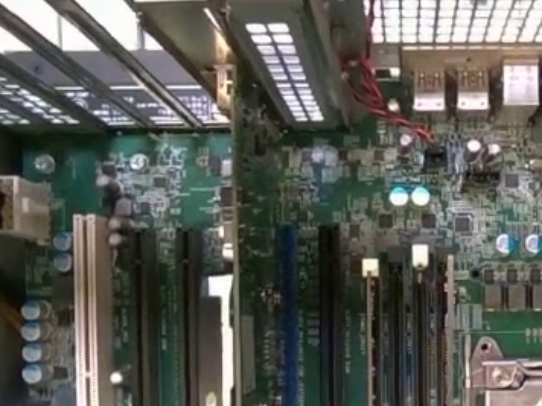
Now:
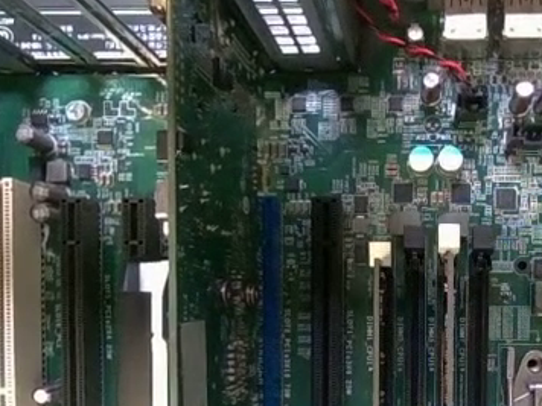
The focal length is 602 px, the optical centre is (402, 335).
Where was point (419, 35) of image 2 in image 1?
[396, 107]
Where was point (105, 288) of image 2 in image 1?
[161, 295]
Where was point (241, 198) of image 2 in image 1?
[270, 229]
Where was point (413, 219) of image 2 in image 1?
[393, 240]
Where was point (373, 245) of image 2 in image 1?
[366, 261]
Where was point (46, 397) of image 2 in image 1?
[119, 378]
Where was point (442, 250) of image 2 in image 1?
[415, 263]
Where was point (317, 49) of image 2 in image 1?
[321, 118]
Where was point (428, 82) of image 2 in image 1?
[403, 141]
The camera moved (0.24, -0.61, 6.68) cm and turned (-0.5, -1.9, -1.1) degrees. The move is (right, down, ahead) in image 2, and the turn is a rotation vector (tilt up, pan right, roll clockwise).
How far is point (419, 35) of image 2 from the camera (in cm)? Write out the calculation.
Same point in image 1: (396, 107)
Lens distortion: small
With the camera's turn undone = (396, 107) rotated by (0.5, 1.9, 1.1) degrees = (420, 101)
Parallax in y = 101 - 35 = 66 px
Pixels from centre = 101 - 335 = -234 px
Depth = (focal length * move down - pixels from centre * move ahead) / parallax = (602 * (-0.61) - (-234) * 6.68) / 66 = (-367.22 - (-1563.12)) / 66 = 1195.9 / 66 = 18.1 cm
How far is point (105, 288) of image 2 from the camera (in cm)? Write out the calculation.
Same point in image 1: (161, 295)
Lens distortion: small
With the camera's turn undone = (161, 295) rotated by (0.5, 1.9, 1.1) degrees = (185, 286)
Parallax in x = 185 - 105 = 80 px
Pixels from centre = 185 - 402 = -217 px
Depth = (focal length * move right - pixels from centre * move ahead) / parallax = (602 * 0.24 - (-217) * 6.68) / 80 = (144.48 - (-1449.56)) / 80 = 1594.04 / 80 = 19.9 cm
